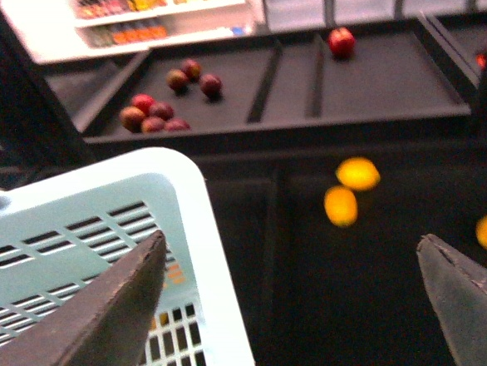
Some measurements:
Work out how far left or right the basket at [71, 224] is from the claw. Should be 0.145 m left.
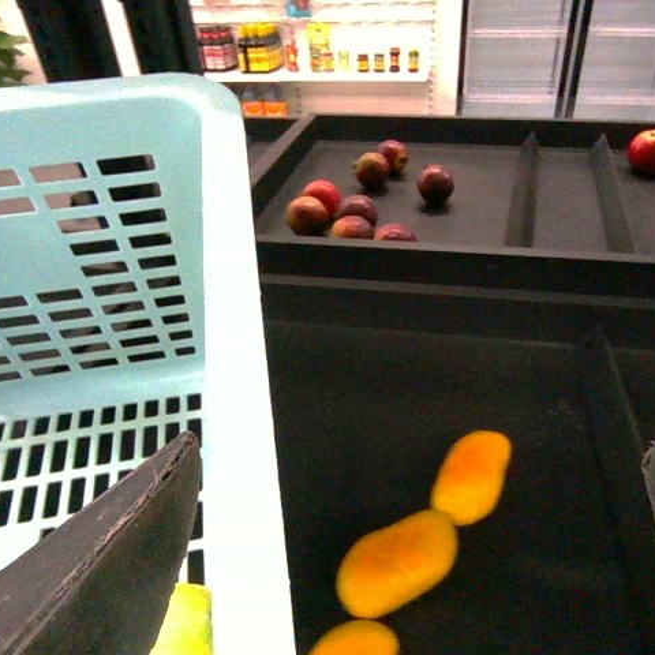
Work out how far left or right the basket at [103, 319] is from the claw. Should be 0.170 m left.
